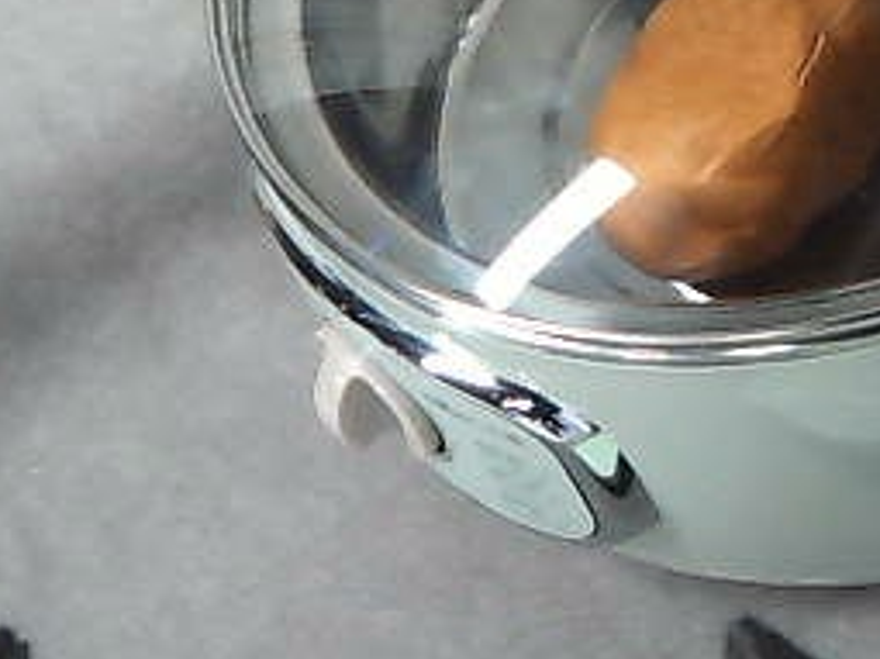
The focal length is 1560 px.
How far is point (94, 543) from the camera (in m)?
0.46
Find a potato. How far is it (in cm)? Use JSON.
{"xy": [767, 81], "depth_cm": 33.3}
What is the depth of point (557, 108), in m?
0.43
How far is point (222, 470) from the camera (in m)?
0.46
